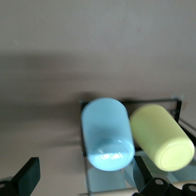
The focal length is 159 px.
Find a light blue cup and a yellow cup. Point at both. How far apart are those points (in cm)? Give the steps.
Light blue cup: at (105, 132), depth ≈ 20.2 cm
Yellow cup: at (161, 137), depth ≈ 21.4 cm
Offset across the image ≈ 7.6 cm
Depth offset = 21.4 − 20.2 = 1.2 cm
Distance = √(offset across the image² + depth offset²) = √(7.6² + 1.2²) = 7.7 cm
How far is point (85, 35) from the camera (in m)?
0.293
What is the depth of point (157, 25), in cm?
30.8
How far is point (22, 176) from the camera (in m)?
0.116
